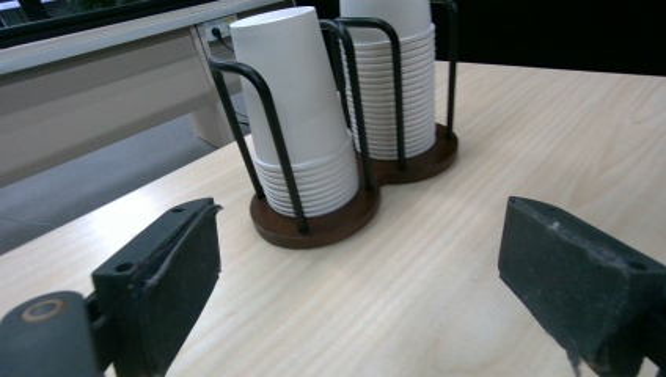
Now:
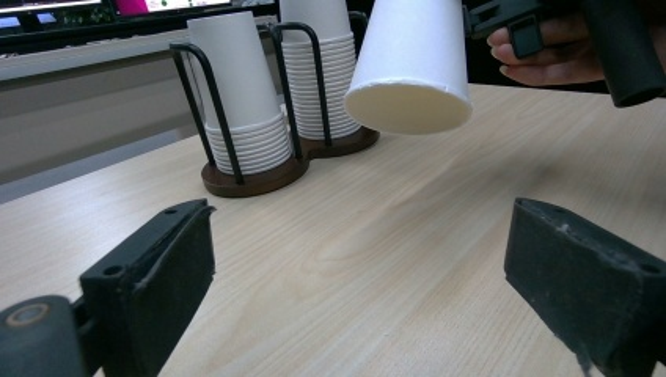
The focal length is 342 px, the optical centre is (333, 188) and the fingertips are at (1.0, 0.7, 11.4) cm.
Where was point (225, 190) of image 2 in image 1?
[286, 241]
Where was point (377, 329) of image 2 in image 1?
out of view
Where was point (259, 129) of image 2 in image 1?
[326, 164]
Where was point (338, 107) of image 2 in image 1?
[416, 120]
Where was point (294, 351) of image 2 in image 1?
out of view
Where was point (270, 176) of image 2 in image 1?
[340, 221]
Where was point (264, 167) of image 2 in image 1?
[331, 207]
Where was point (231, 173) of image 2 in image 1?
[290, 215]
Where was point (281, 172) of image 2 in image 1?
[352, 214]
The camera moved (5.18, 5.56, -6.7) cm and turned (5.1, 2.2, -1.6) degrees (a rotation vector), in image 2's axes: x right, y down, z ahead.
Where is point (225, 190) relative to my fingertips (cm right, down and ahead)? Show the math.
In image 1: (286, 241)
Lens distortion: small
With the camera's turn undone = (286, 241) rotated by (-5.1, -2.2, 1.6) degrees = (270, 272)
Parallax in y = 272 - 190 = 82 px
Pixels from centre = 272 - 188 = 84 px
Depth = (focal length * move down - pixels from centre * move ahead) / parallax = (342 * 5.56 - 84 * (-6.7)) / 82 = (1901.52 - (-562.8)) / 82 = 2464.32 / 82 = 30.1 cm
Right of the camera = (x - centre x) * depth / focal length = (225 - 333) * 30.1 / 342 = -9.5 cm
Down from the camera = (y - centre y) * depth / focal length = (190 - 188) * 30.1 / 342 = 0.2 cm
From the fingertips = (right, down, depth) - fingertips = (-9.5, 0.2, 30.1) - (1.0, 0.7, 11.4) = (-10.5, -0.5, 18.7) cm
Would closing now pinch that exact spot? no
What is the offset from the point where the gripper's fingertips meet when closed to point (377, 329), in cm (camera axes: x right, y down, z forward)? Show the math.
In image 1: out of view, so can't triangulate
Estimated depth ≈ 16.8 cm
Right of the camera = (x - centre x) * depth / focal length = (377 - 333) * 16.8 / 342 = 2.2 cm
Down from the camera = (y - centre y) * depth / focal length = (329 - 188) * 16.8 / 342 = 6.9 cm
From the fingertips = (right, down, depth) - fingertips = (2.2, 6.9, 16.8) - (1.0, 0.7, 11.4) = (1.2, 6.2, 5.4) cm
Would closing now pinch that exact spot? no
